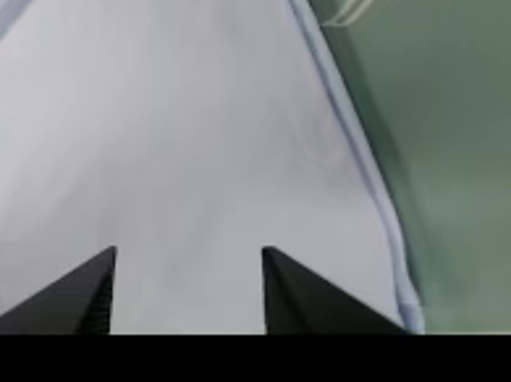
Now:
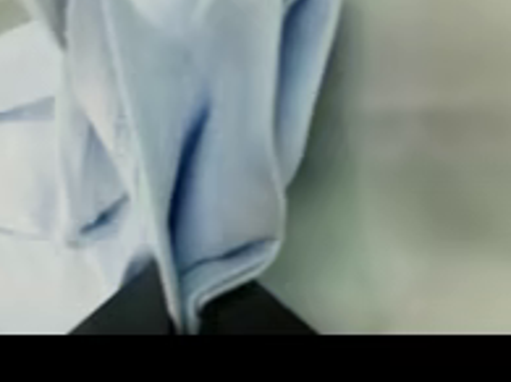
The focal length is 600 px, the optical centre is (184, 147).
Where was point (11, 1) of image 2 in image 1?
out of view
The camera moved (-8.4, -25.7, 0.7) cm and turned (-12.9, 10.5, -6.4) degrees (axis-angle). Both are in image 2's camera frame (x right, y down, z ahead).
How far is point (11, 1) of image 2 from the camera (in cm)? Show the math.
Same point in image 1: out of view, so can't triangulate
Depth by eye ≈ 22.2 cm
